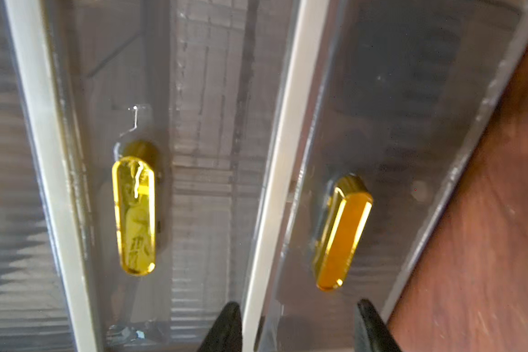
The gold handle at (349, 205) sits 39 millimetres from the gripper's fingertips.
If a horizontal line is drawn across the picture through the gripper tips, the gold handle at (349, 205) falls above it.
